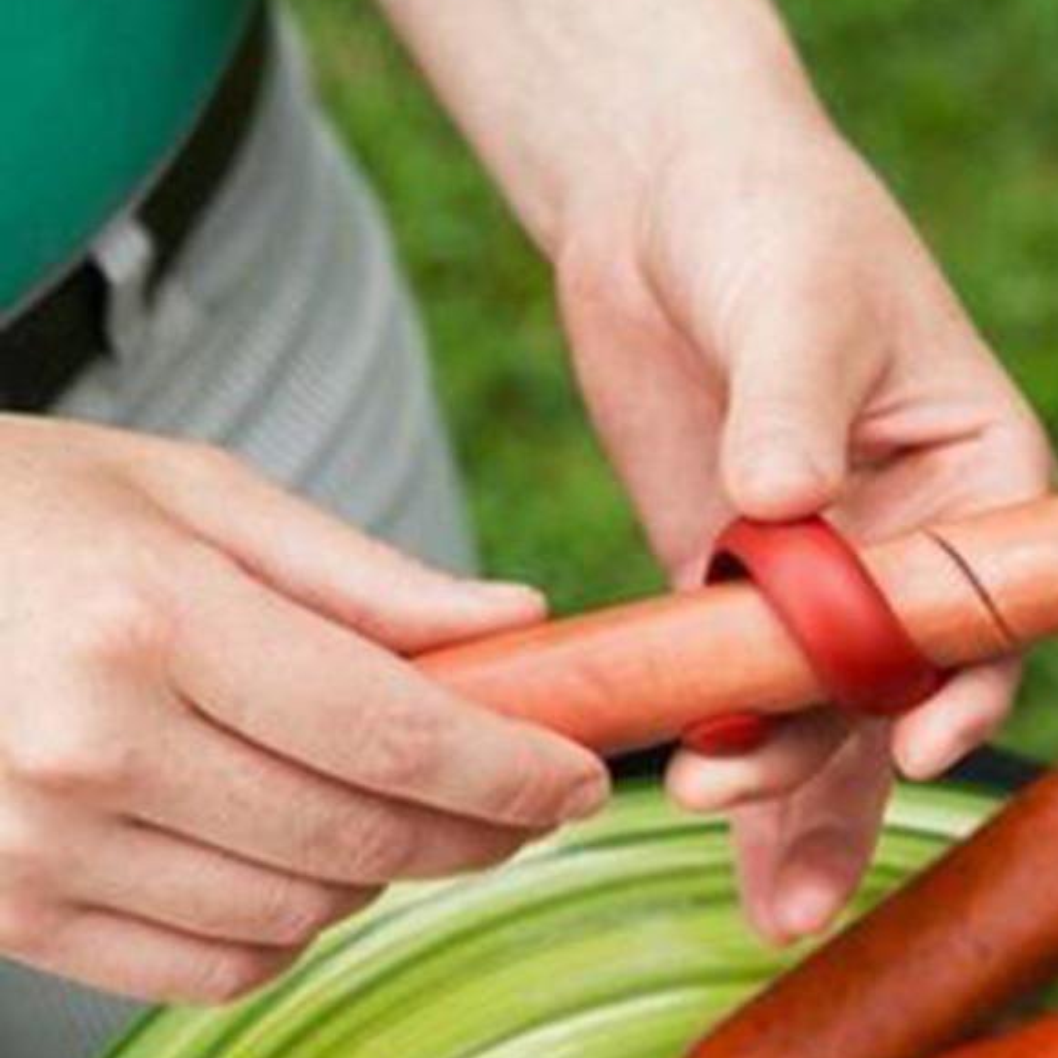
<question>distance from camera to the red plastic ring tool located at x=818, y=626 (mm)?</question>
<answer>910</answer>
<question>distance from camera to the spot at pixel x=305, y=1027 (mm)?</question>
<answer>1017</answer>
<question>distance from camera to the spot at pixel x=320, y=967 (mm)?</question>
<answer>1030</answer>
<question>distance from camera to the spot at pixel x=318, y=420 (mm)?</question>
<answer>1191</answer>
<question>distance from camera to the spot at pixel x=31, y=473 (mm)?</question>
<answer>913</answer>
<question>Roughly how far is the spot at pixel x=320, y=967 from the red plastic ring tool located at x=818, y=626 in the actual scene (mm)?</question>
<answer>172</answer>
